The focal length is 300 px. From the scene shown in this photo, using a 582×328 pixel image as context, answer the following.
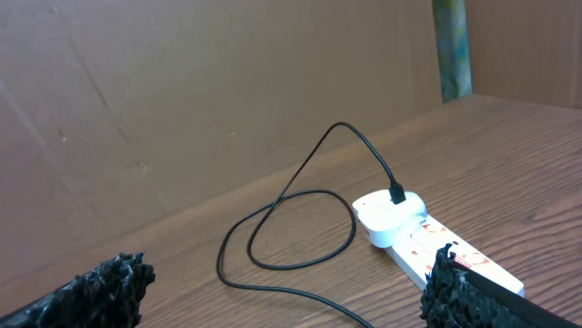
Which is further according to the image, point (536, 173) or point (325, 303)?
point (536, 173)

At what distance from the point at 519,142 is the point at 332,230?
317 mm

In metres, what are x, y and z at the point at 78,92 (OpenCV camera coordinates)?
(-0.382, -0.128, 0.532)

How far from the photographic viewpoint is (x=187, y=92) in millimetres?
569

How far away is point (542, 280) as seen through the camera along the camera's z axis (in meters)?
0.26

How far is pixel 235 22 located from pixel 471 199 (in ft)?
1.59

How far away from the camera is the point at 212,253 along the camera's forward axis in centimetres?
45.3

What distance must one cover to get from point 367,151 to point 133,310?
1.775 ft

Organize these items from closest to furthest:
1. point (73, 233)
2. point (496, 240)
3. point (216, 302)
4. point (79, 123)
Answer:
point (496, 240), point (216, 302), point (79, 123), point (73, 233)

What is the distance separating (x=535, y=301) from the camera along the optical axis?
24.2cm

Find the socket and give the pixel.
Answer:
(436, 245)

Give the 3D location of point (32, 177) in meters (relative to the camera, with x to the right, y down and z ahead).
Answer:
(-0.489, 0.027, 0.558)

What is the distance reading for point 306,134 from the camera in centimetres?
64.4

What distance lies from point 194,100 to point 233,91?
7.8cm

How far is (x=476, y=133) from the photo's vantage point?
20.00 inches

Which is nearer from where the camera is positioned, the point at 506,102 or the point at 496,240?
the point at 496,240

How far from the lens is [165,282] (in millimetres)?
427

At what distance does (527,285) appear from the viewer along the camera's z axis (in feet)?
0.83
